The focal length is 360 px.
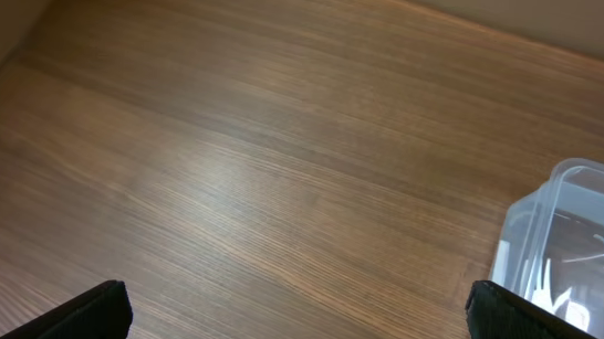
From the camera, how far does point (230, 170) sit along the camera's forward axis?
1.351 feet

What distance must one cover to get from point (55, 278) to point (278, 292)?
24.5 centimetres

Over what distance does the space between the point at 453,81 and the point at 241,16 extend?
0.939 ft

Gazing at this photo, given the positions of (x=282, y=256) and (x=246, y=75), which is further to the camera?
(x=246, y=75)

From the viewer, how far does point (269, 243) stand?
38.1cm

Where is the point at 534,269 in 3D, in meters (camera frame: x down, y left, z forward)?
(0.075, -0.173, 0.263)

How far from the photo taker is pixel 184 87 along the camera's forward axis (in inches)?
17.87

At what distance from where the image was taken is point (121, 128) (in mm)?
442

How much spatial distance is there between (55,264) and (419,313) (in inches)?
15.38

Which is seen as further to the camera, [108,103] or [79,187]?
[108,103]

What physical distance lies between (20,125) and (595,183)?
62.9 centimetres

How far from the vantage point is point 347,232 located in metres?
0.378

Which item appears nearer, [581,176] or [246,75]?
[581,176]

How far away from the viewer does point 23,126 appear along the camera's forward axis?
454mm

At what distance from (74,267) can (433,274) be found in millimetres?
381

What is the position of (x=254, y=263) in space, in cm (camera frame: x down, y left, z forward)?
(9.8, 4.9, 37.5)

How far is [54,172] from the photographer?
0.429 m

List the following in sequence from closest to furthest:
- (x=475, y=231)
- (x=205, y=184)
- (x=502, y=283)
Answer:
(x=502, y=283), (x=475, y=231), (x=205, y=184)

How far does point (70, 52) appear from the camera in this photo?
487 millimetres

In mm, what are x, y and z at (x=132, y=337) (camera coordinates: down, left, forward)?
(171, 172, 361)

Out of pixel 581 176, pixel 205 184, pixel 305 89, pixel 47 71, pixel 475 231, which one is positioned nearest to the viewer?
pixel 581 176

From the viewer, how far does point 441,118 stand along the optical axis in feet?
1.351

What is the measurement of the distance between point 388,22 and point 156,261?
1.316ft
